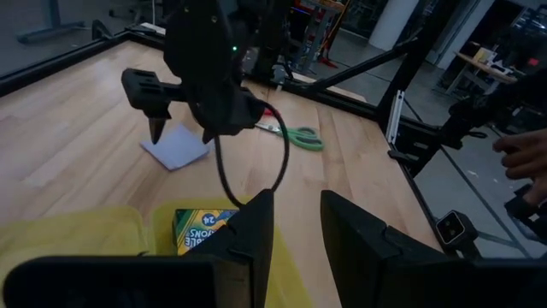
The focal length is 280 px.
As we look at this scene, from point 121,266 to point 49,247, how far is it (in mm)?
304

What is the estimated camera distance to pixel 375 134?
0.74m

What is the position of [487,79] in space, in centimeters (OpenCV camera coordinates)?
(323.3, -118.3, 416.6)

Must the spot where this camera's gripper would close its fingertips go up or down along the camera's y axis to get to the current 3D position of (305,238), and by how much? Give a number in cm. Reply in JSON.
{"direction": "down", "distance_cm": 9.1}

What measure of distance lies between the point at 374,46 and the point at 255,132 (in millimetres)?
5381

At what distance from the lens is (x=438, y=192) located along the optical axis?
2481 mm

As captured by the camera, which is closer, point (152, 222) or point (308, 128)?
point (152, 222)

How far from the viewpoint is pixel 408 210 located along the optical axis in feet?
1.66

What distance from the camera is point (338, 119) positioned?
737 mm

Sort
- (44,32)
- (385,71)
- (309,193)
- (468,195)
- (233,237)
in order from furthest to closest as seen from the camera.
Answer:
(385,71)
(468,195)
(44,32)
(309,193)
(233,237)

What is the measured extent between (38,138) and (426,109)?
13.033 ft

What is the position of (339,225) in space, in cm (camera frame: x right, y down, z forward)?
(1.9, 2.0, 8.2)

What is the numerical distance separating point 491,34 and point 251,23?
19.702 feet

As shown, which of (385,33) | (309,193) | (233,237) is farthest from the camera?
(385,33)

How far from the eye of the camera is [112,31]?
2.201 feet

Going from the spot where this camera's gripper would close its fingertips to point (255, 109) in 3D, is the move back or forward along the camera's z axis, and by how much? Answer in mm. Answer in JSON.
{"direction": "forward", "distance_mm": 222}

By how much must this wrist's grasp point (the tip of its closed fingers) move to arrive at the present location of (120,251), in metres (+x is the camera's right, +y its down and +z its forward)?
(-0.164, 0.076, 0.165)

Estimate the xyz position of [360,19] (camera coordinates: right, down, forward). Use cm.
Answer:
(156.4, -252.7, 505.2)

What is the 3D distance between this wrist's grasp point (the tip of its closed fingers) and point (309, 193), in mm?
348

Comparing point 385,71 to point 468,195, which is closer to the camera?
point 468,195

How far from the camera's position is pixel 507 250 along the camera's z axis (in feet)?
6.91

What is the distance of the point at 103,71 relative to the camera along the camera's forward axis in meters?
0.55

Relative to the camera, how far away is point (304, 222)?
39.5cm

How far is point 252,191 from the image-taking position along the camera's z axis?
16.26 inches

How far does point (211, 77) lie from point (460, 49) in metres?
5.97

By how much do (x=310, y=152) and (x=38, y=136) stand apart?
43.0cm

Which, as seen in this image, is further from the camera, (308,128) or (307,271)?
(308,128)
